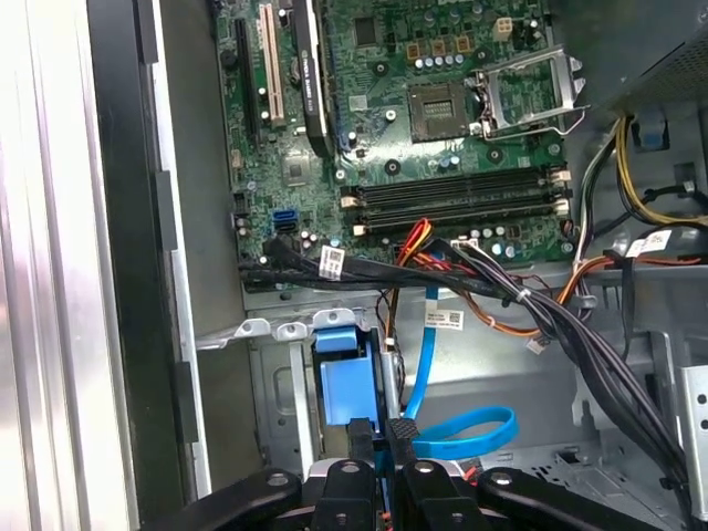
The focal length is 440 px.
Find a blue carrier. Give the pixel, then the depth in cm. Write "none" for anything that's not in the picture.
Answer:
[341, 371], 18 cm
Give me the depth of pixel [600, 434]. No need to be exact.
Answer:
32 cm
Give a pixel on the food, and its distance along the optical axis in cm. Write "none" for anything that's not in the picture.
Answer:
none
Please report the distance between the lens and pixel [323, 251]. No need to be exact.
Answer:
25 cm
